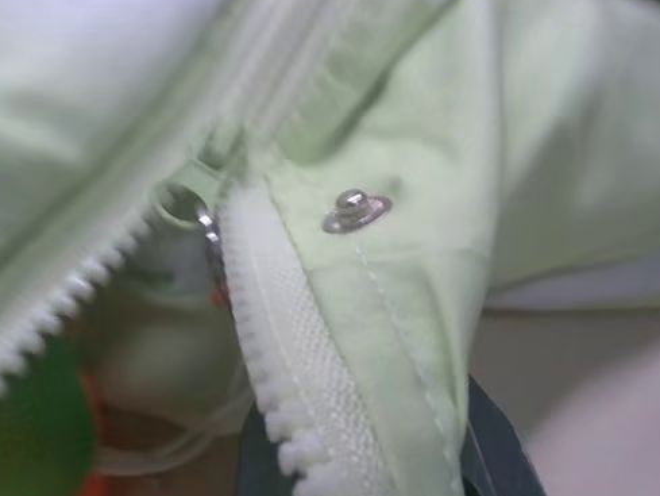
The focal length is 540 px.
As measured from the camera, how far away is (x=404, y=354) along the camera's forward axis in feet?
0.222

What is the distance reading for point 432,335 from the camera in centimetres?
7.1

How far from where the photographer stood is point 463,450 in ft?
0.212

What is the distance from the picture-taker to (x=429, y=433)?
0.205 feet

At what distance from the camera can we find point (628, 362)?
14.1cm

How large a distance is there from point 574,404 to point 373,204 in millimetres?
85

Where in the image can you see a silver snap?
(351, 208)

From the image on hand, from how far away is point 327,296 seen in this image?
74mm

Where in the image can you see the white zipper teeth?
[292,389]

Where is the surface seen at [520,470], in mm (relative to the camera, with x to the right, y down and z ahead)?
(22, 26, 63)

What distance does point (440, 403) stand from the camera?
0.065 metres

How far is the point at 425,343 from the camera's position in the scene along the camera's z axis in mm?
70

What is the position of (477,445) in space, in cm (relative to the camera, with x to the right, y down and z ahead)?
(1.8, 2.4, 6.5)
